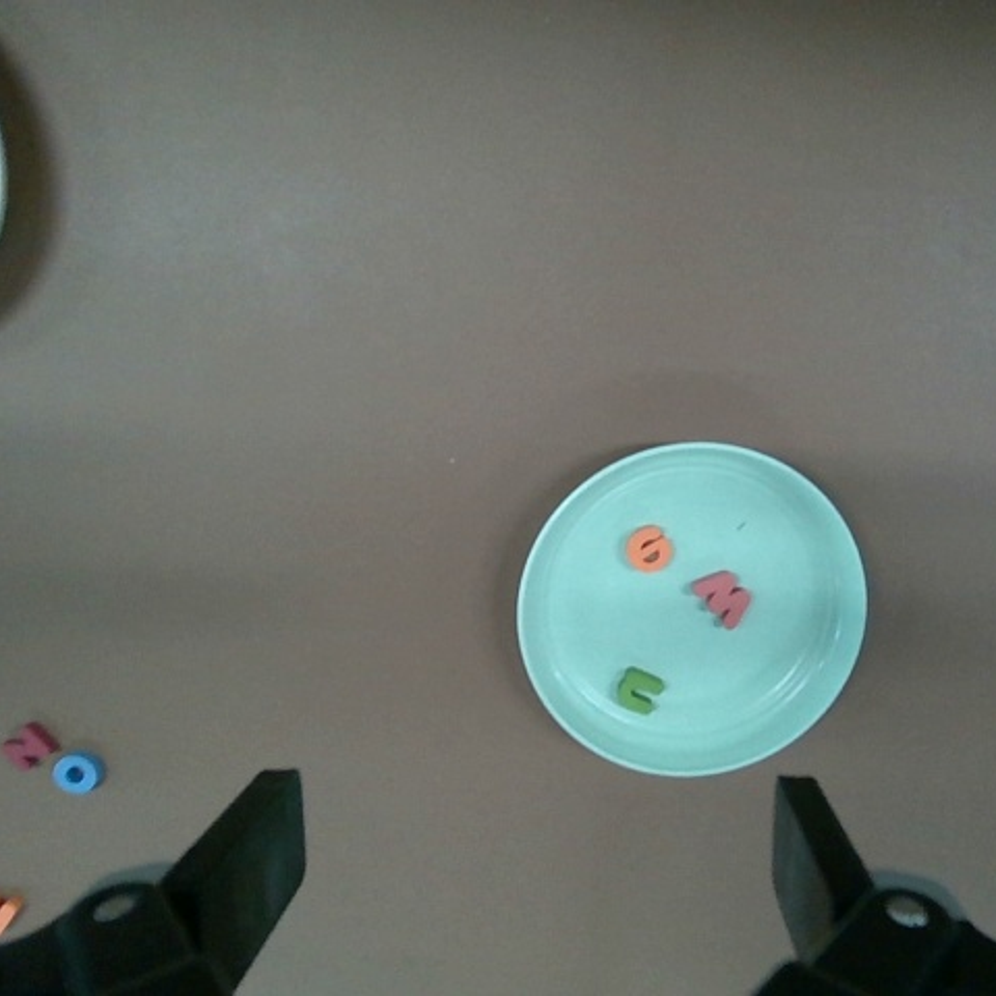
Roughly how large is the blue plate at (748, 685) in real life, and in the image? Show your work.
True size ≈ 19.9 cm
Opposite edges: (568, 732), (815, 485)
Apparent size = sqrt((815 - 568)^2 + (732 - 485)^2) = 349 px
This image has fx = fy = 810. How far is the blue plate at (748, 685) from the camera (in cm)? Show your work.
Depth = focal length * true size / apparent size = 810 * 19.9 / 349 = 46.2 cm
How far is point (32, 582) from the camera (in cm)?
46.2
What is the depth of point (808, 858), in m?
0.122
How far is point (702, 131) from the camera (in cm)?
42.6
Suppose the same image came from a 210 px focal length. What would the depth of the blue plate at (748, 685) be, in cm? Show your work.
Depth = focal length * true size / apparent size = 210 * 19.9 / 349 = 12.0 cm
